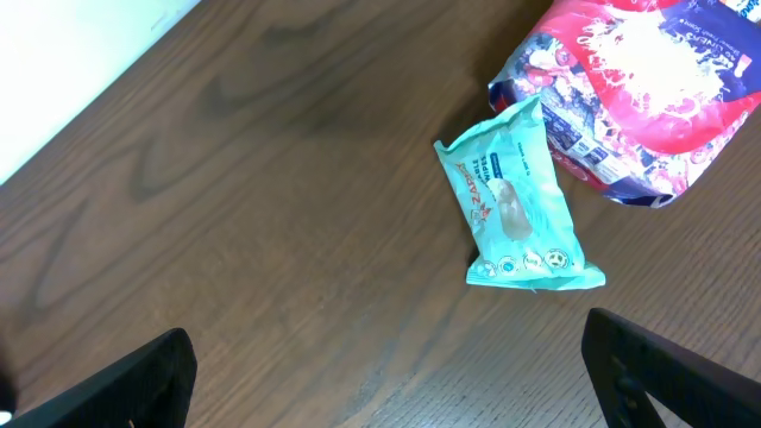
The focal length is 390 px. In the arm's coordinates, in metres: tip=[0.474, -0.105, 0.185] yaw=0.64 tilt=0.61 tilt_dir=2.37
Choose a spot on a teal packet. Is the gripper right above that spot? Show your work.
Teal packet: pixel (516, 203)
Going straight down, the gripper lands at: (406, 304)
Error right in the picture ≈ 0.072 m
Error up in the picture ≈ 0.065 m
Picture right, in the arm's axes = (cos(yaw), sin(yaw)) = (cos(0.64), sin(0.64)) = (0.802, 0.597)
Picture up, in the arm's axes = (-sin(yaw), cos(yaw)) = (-0.597, 0.802)
Move = error right * picture right + error up * picture up = 0.072 * (0.802, 0.597) + 0.065 * (-0.597, 0.802) = (0.019, 0.095) m
Goal = tip + move = (0.474, -0.105) + (0.019, 0.095) = (0.493, -0.010) m
Distance to move = sqrt(0.019^2 + 0.095^2) = 0.097 m
Lined up (within 0.02 m)? 0.097 >= 0.02, so no
